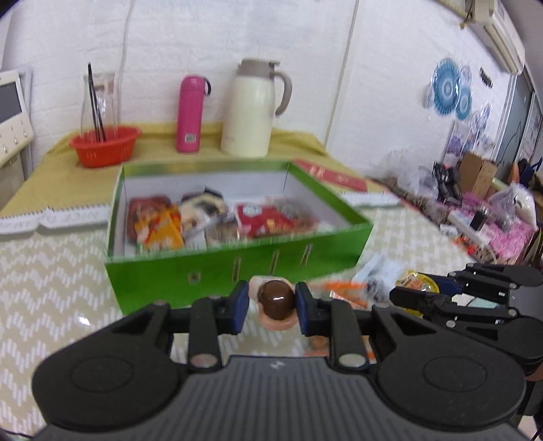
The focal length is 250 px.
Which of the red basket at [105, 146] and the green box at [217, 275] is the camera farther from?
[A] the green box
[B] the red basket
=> [B] the red basket
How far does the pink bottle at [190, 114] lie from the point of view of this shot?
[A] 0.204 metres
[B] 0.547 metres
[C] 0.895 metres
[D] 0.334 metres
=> [B] 0.547 metres
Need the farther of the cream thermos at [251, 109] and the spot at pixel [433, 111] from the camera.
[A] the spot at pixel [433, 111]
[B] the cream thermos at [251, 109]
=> [A] the spot at pixel [433, 111]
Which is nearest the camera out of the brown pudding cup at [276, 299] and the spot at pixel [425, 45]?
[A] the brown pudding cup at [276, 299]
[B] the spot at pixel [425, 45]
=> [A] the brown pudding cup at [276, 299]
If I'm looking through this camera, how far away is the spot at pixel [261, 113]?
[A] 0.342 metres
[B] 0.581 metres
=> [B] 0.581 metres
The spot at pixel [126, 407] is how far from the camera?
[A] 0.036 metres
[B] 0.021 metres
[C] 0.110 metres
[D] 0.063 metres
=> [A] 0.036 metres
